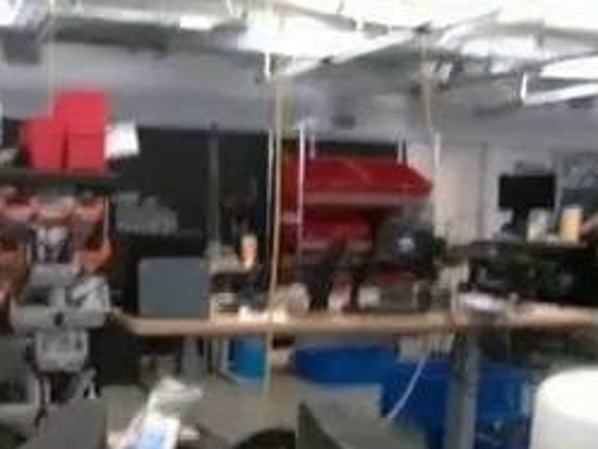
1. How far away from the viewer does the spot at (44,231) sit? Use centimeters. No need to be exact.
222 centimetres
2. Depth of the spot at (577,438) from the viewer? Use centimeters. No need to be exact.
28 centimetres
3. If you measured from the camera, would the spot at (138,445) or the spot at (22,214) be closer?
The spot at (138,445)
